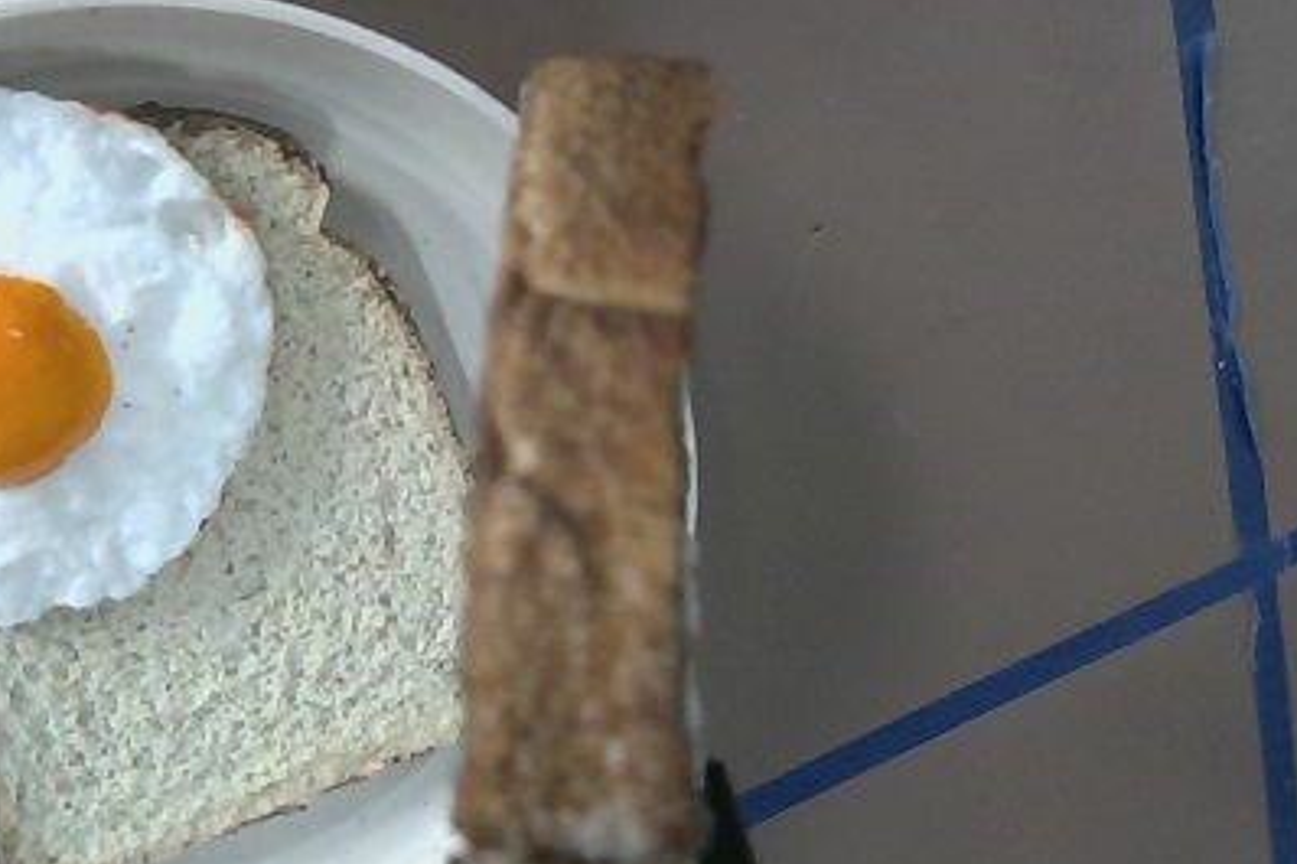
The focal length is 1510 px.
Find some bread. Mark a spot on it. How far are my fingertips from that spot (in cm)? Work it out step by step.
Where the fingertips would meet: at (623, 863), depth ≈ 16.0 cm
Bread: at (578, 810), depth ≈ 11.0 cm
Forward = object depth - fingertip depth = 11.0 - 16.0 = -5.0 cm
Right of the fingertips ≈ -0.7 cm
Down from the fingertips ≈ -2.3 cm
Distance = √(forward² + right² + down²) = √((-5.0)² + (-0.7)² + (-2.3)²) = 5.5 cm
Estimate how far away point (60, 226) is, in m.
0.237
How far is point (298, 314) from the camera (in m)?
0.261
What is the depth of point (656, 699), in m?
0.114
